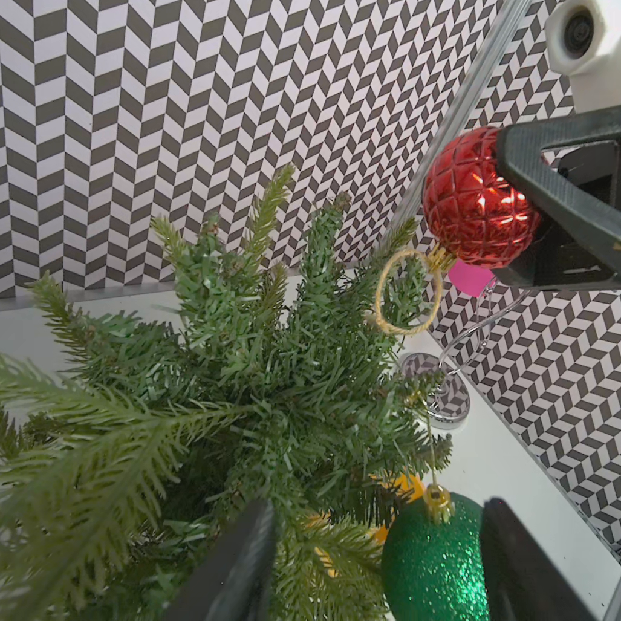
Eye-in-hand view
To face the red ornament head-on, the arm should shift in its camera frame up.
